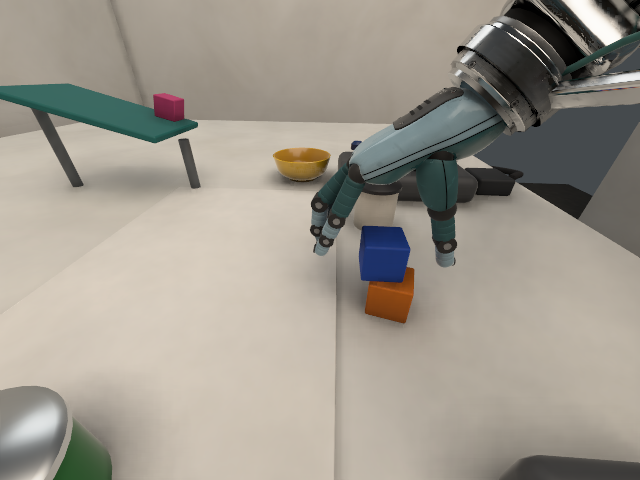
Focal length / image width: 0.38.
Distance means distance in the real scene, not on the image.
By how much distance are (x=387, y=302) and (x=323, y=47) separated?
5.012ft

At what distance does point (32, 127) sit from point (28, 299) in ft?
3.969

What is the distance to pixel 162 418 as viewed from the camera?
0.152 metres

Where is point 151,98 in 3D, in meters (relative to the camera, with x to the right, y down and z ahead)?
(-0.982, -0.825, 1.506)

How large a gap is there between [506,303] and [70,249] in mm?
471

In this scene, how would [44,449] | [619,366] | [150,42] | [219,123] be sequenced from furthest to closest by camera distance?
[150,42] > [219,123] > [619,366] > [44,449]

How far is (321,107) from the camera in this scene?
1.478 m

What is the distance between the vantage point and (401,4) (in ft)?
4.008

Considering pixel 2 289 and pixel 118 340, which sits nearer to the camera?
pixel 118 340

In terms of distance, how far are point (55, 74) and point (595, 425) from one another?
171.3 centimetres

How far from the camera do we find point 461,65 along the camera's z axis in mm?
141

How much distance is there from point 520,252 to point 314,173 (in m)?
0.327

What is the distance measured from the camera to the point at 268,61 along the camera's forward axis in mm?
1375

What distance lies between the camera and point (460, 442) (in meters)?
0.148

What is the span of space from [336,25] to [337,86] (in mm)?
260

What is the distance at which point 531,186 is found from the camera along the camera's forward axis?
8.527ft

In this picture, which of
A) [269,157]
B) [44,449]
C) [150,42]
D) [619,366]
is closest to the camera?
[44,449]

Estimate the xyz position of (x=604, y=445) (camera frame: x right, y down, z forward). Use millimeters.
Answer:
(162, 117, 147)

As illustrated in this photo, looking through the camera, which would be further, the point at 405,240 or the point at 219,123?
the point at 219,123

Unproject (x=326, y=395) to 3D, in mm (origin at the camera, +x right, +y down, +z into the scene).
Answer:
(4, 99, 164)

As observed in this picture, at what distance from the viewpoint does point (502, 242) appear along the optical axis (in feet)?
1.066

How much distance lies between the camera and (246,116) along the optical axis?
152.8 cm
